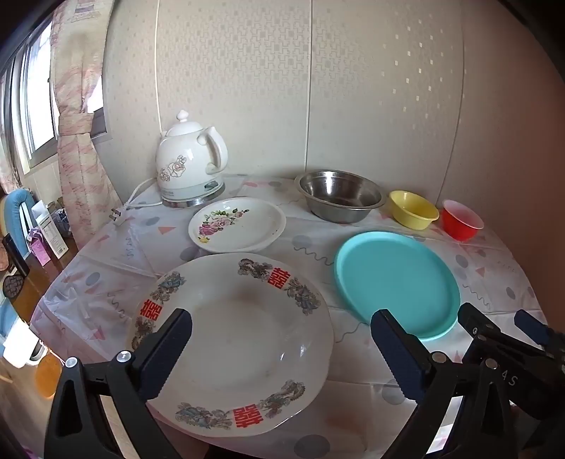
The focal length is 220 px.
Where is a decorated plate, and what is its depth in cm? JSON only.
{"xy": [238, 224], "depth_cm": 36.7}
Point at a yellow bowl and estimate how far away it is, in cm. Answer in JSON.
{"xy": [415, 215], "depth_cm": 34.2}
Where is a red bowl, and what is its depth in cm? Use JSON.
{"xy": [462, 224], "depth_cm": 32.0}
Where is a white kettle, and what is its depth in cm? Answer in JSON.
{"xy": [191, 152], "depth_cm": 36.3}
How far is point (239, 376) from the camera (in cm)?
17.3
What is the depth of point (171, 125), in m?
0.460
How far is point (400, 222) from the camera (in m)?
0.385
